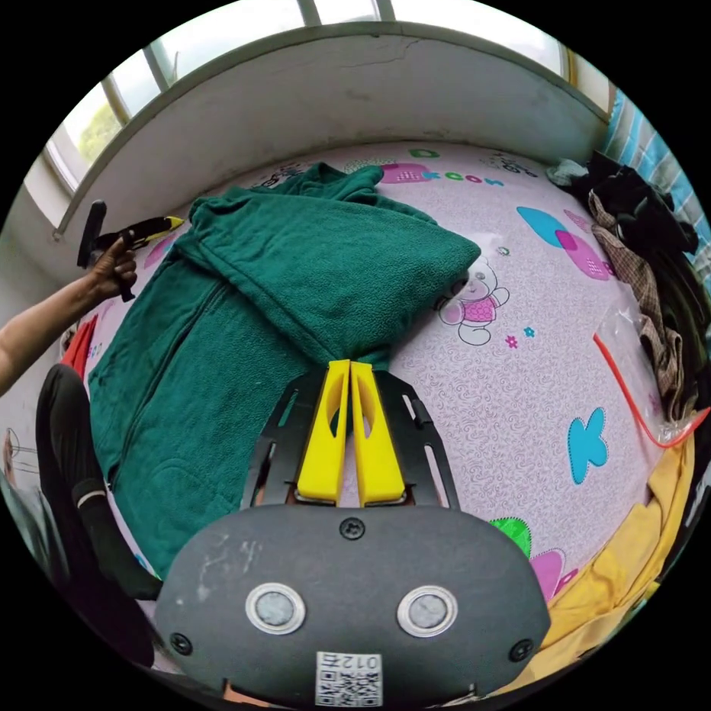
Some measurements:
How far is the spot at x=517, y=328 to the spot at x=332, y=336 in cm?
about 21.1 centimeters
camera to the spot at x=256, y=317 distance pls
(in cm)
about 24.2 centimeters
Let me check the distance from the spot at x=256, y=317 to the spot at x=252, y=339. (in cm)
about 2.9 centimeters
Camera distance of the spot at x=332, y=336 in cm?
about 19.4 centimeters
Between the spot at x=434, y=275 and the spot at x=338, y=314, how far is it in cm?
about 10.6 centimeters
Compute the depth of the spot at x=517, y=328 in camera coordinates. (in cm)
about 20.9 centimeters
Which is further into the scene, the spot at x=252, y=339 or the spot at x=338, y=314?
the spot at x=252, y=339
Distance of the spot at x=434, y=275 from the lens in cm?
about 20.4 centimeters
